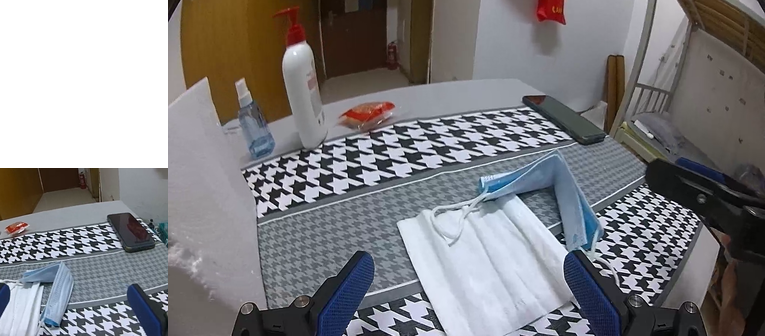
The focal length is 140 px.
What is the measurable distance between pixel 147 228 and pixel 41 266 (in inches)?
10.97

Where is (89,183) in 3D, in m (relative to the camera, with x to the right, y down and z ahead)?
(0.156, -1.492, 2.817)

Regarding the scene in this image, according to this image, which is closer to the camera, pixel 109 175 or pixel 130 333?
pixel 130 333

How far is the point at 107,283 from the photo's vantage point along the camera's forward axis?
23.4cm

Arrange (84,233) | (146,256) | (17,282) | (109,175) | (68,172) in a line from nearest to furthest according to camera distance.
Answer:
1. (17,282)
2. (146,256)
3. (84,233)
4. (109,175)
5. (68,172)

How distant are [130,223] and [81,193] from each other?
3.039 meters

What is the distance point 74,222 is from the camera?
41.6cm

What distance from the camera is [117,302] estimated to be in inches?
8.08

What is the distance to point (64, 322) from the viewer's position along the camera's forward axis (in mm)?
185

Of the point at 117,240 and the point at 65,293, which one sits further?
the point at 117,240

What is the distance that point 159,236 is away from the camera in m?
1.423

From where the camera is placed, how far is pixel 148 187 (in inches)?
46.79

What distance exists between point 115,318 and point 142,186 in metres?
1.343

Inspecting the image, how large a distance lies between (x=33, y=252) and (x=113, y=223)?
21.8cm

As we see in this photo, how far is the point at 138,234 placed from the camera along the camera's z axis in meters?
0.315

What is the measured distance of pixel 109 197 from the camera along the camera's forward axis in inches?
63.16

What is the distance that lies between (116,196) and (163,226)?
0.639m

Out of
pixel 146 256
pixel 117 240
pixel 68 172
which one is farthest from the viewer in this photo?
pixel 68 172

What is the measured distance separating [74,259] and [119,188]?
1.142m

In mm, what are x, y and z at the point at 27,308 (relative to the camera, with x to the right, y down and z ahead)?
(-83, 86, 187)

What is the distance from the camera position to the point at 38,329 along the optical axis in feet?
0.581

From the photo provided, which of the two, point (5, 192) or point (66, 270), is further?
point (5, 192)

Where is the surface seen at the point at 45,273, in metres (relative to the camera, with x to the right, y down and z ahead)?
(-0.062, 0.036, 0.223)
